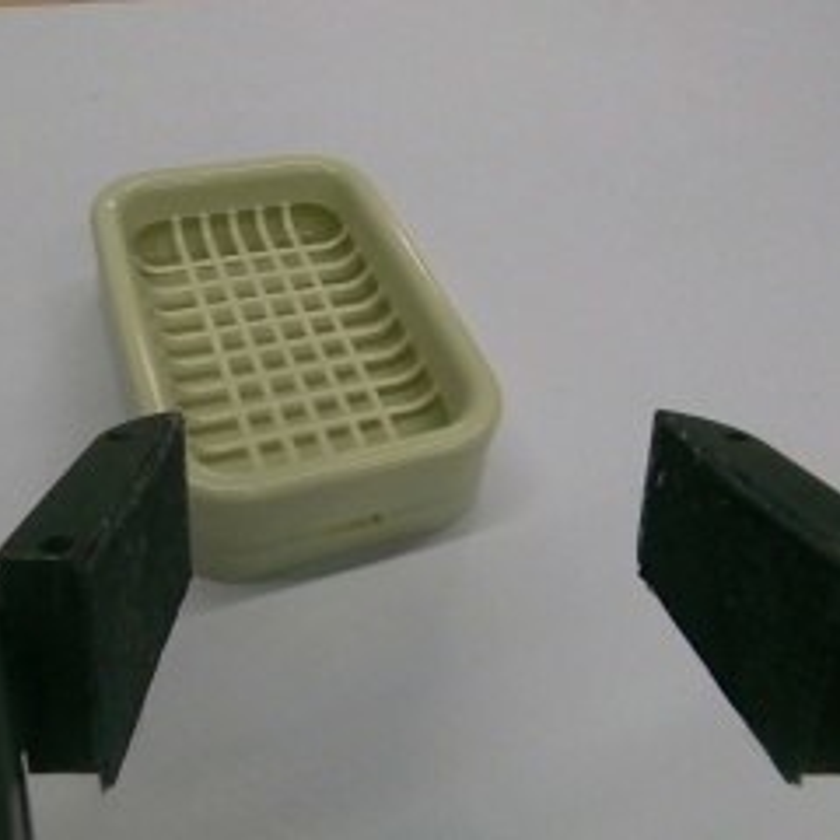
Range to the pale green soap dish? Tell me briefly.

From the viewpoint of this photo, the pale green soap dish is 21.4 cm away.

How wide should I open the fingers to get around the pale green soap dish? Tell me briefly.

Edge to edge, the pale green soap dish spans 8.2 cm.

